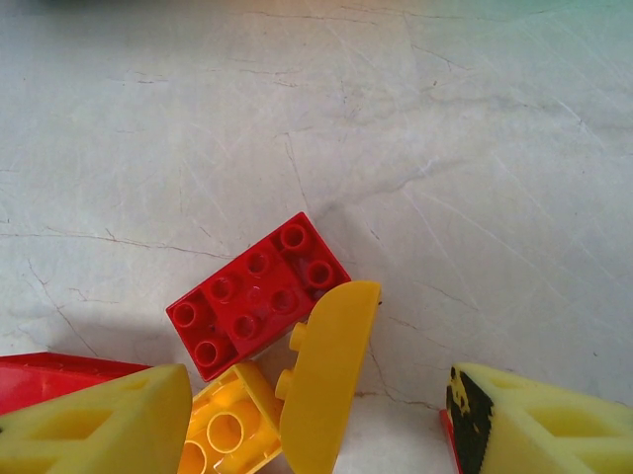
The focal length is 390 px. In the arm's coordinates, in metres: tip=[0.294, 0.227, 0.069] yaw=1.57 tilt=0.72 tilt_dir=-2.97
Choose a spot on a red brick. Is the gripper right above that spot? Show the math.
Red brick: pixel (257, 296)
Where the gripper would land: (331, 374)
Offset right in the image ≈ -0.027 m
Offset up in the image ≈ 0.025 m
Image right, in the arm's axes = (cos(yaw), sin(yaw)) = (cos(1.57), sin(1.57)) = (0.001, 1.000)
Image up, in the arm's axes = (-sin(yaw), cos(yaw)) = (-1.000, 0.001)
Move = offset right * image right + offset up * image up = -0.027 * (0.001, 1.000) + 0.025 * (-1.000, 0.001) = (-0.025, -0.027) m
Goal = tip + move = (0.294, 0.227) + (-0.025, -0.027) = (0.269, 0.200) m
Length of the move = sqrt((-0.025)^2 + (-0.027)^2) = 0.037 m
Lined up (within 0.02 m)? 0.037 >= 0.02, so no
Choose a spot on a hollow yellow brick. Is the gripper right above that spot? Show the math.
Hollow yellow brick: pixel (223, 430)
Where the gripper would land: (331, 374)
Offset right in the image ≈ -0.039 m
Offset up in the image ≈ -0.019 m
Image right, in the arm's axes = (cos(yaw), sin(yaw)) = (cos(1.57), sin(1.57)) = (0.001, 1.000)
Image up, in the arm's axes = (-sin(yaw), cos(yaw)) = (-1.000, 0.001)
Move = offset right * image right + offset up * image up = -0.039 * (0.001, 1.000) + (-0.019) * (-1.000, 0.001) = (0.019, -0.039) m
Goal = tip + move = (0.294, 0.227) + (0.019, -0.039) = (0.313, 0.188) m
Length of the move = sqrt(0.019^2 + (-0.039)^2) = 0.043 m
Lined up (within 0.02 m)? 0.043 >= 0.02, so no
